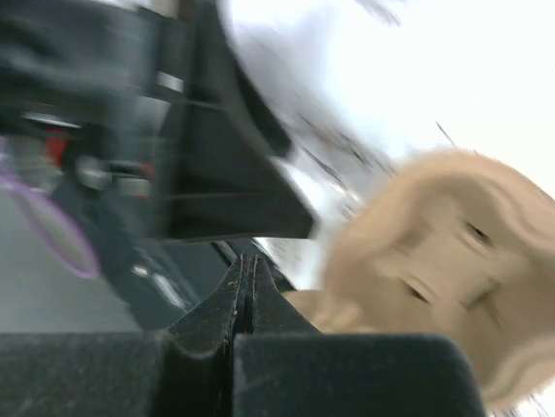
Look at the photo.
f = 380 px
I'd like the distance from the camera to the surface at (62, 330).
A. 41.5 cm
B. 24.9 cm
A.
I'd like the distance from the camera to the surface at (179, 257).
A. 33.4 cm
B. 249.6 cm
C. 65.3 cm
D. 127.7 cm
A.
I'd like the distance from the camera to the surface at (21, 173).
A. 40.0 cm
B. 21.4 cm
A.
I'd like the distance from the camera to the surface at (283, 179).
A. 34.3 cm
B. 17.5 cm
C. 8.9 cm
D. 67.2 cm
B.
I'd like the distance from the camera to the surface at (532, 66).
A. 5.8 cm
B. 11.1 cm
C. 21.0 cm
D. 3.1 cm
C.
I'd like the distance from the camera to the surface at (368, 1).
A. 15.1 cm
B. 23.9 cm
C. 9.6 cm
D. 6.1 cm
B.
